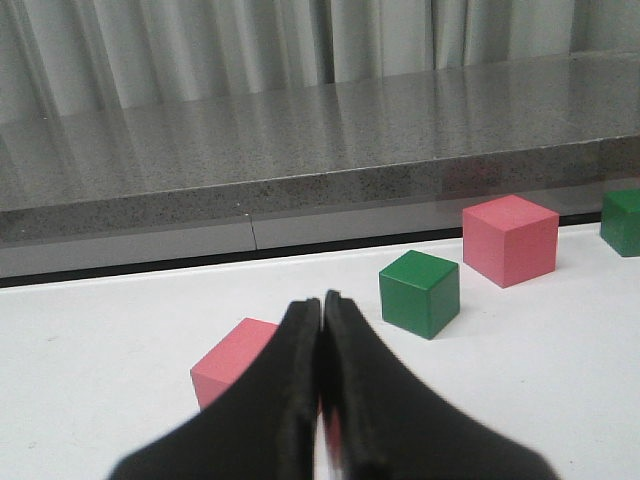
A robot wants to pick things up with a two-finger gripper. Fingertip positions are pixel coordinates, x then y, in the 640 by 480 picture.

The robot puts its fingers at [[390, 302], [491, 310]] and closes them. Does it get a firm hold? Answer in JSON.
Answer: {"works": false, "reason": "finger_hits_object"}

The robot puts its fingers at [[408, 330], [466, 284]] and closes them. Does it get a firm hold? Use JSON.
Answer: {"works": true}

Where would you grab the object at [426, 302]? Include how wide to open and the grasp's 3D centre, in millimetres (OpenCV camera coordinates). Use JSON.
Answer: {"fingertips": [[370, 294], [471, 290]], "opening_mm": 85, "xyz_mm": [87, 63, 430]}

